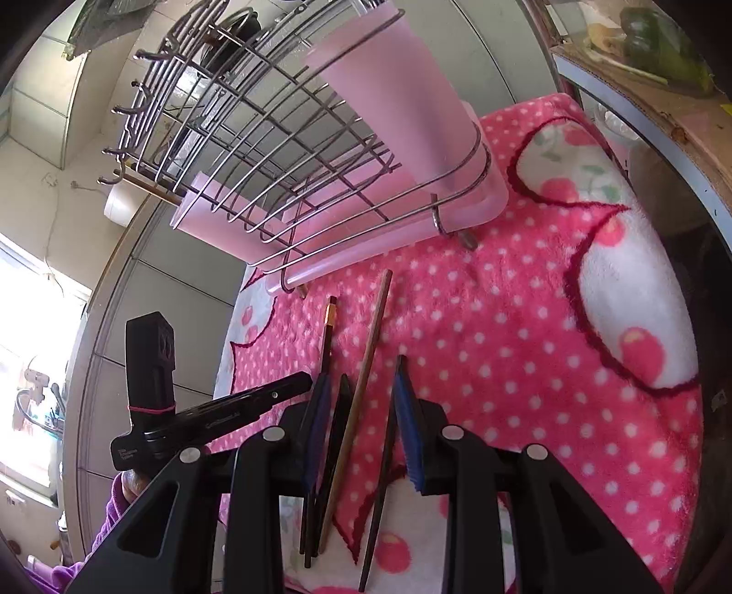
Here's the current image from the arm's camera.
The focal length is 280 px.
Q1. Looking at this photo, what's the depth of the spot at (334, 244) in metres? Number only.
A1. 0.239

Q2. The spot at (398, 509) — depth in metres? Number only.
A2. 0.149

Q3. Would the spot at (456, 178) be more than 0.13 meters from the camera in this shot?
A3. yep

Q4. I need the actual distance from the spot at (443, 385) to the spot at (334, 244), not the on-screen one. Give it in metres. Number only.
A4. 0.146

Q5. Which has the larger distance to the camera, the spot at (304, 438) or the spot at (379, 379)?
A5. spot at (379, 379)

